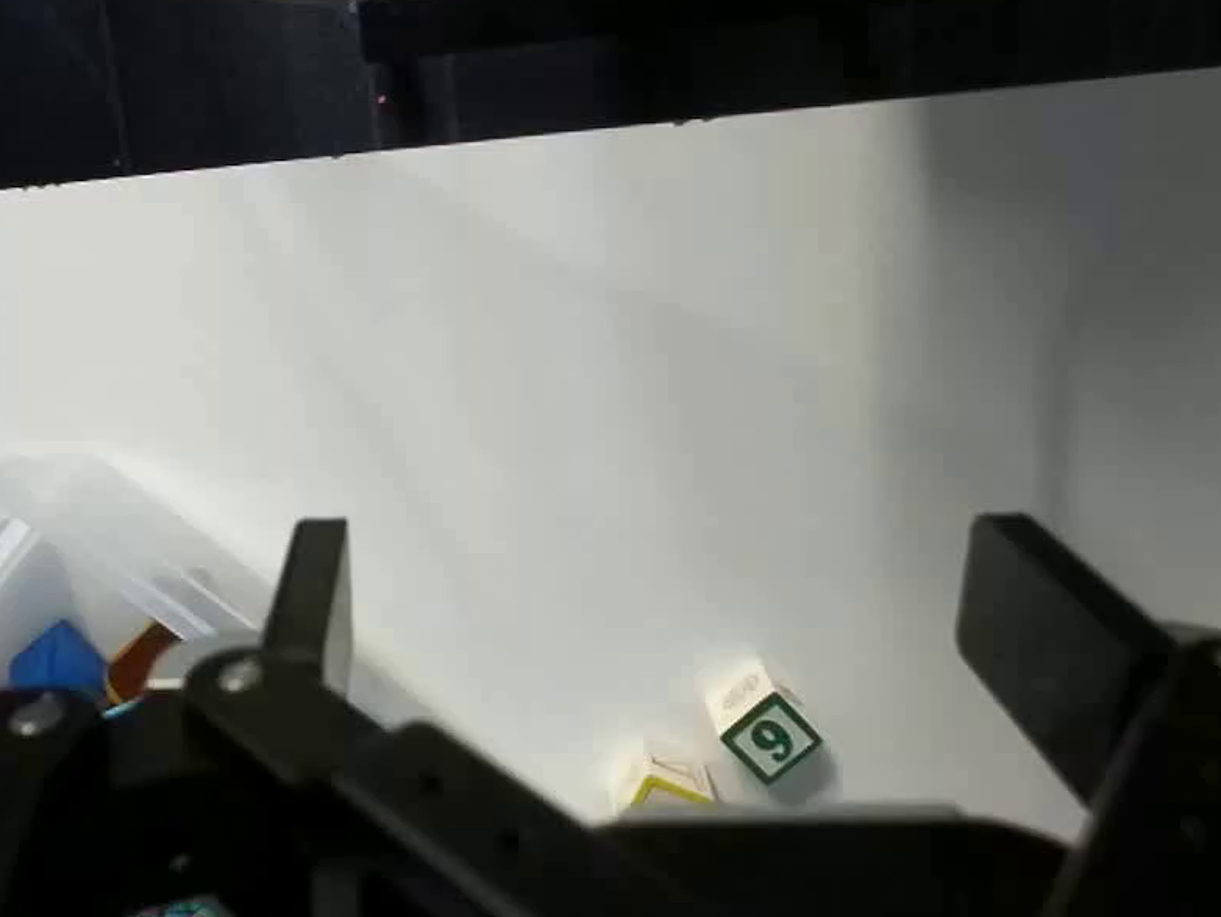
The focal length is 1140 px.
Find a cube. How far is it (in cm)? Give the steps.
Position in the image: (765, 730)
Edge pixels: (727, 747), (795, 697)
Span in pixels = √((795 - 727)² + (747 - 697)²) = 84 px
Real span ≈ 3.3 cm
Depth = focal length × real span / span in pixels = 1140 × 3.3 / 84 = 44.8 cm
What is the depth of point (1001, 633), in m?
0.150
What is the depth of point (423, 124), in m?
1.347
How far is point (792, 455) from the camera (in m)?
0.448
